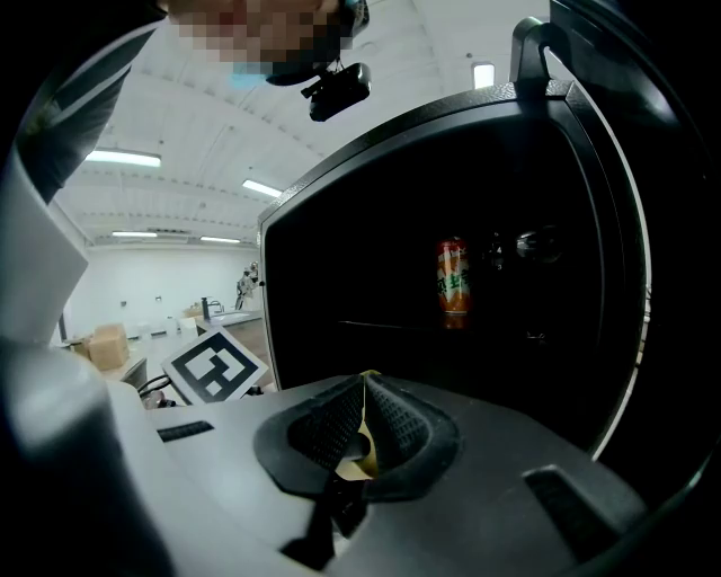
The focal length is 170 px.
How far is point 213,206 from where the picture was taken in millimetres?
3022

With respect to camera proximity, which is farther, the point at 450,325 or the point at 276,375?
the point at 276,375

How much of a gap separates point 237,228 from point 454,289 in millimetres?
6037

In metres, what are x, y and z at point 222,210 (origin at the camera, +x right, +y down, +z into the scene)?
(-3.508, -1.959, 3.294)

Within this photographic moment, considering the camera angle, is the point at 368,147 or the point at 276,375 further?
the point at 276,375

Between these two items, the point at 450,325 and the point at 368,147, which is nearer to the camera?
the point at 368,147

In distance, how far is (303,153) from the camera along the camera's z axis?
7.240 feet

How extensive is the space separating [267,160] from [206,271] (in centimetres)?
424.0

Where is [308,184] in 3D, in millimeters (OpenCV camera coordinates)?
(-61, -115, 165)

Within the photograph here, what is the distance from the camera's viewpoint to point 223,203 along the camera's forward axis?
3.02 m

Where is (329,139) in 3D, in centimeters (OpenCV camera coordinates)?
(-49.4, -218.2, 198.2)

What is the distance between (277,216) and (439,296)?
26.3 centimetres

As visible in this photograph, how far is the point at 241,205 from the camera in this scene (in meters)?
3.34

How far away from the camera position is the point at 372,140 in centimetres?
11.4

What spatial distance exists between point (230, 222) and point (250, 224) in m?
0.62

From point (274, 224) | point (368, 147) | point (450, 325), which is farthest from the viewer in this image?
point (274, 224)

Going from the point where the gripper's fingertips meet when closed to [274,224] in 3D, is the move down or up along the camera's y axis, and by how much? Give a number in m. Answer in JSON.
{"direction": "up", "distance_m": 0.144}

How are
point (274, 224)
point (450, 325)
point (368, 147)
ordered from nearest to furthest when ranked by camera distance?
point (368, 147), point (450, 325), point (274, 224)

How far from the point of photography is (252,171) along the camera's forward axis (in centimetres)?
234.3

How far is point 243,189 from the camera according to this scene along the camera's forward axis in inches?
109.73

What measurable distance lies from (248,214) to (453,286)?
17.141ft

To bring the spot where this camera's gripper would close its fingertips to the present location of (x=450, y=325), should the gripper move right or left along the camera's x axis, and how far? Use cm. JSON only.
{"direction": "right", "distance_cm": 10.4}

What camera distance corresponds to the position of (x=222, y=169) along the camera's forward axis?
2.04m

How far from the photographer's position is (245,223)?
4.31 metres

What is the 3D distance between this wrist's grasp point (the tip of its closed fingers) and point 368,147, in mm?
171

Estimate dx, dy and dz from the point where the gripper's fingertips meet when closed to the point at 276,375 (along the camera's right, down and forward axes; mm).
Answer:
(-134, 88, 134)

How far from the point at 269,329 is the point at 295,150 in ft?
9.91
